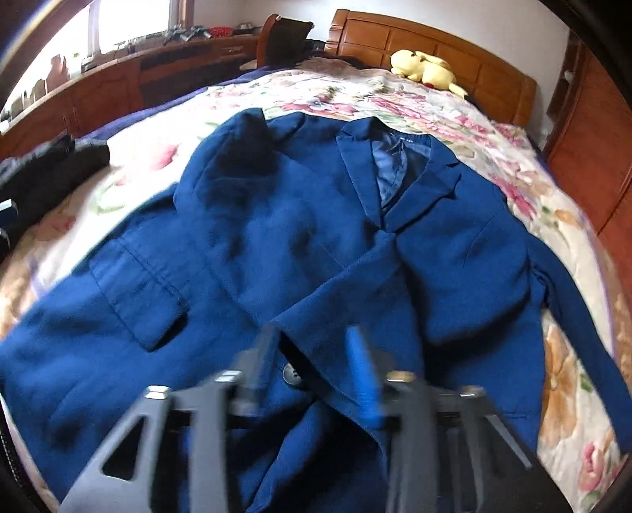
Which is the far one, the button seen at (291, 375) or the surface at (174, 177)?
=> surface at (174, 177)
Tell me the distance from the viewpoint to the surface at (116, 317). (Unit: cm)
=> 13.4
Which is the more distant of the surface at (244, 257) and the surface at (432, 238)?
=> surface at (432, 238)
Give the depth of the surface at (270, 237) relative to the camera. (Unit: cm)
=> 19.0
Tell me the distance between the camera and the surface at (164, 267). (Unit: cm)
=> 16.9
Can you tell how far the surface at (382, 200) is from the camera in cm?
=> 26.1
